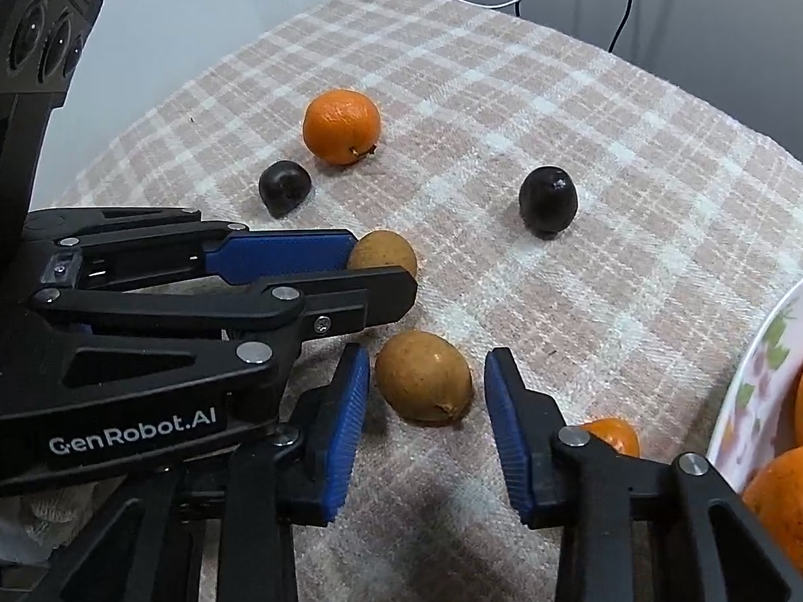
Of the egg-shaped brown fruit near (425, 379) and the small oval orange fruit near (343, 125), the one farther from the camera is the small oval orange fruit.
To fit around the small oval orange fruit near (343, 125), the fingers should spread 1.4 inches.
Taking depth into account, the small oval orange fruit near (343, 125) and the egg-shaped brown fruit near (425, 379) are 4.7 inches apart.
